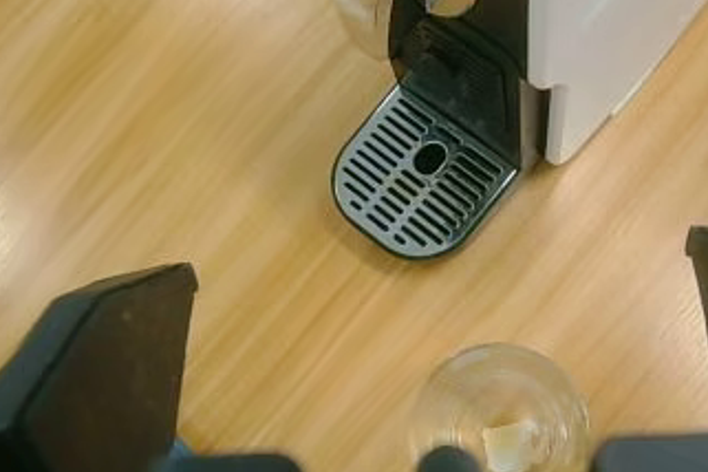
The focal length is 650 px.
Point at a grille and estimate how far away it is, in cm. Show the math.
Location: (417, 181)
Endpoints: (356, 137), (474, 225)
Apparent span = sqrt((474 - 356)^2 + (225 - 137)^2) = 147 px
Real span ≈ 8.1 cm
Distance = focal length * real span / apparent span = 650 * 8.1 / 147 = 35.8 cm
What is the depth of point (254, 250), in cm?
37.3
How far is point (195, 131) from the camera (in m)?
0.392
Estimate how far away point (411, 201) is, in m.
0.341
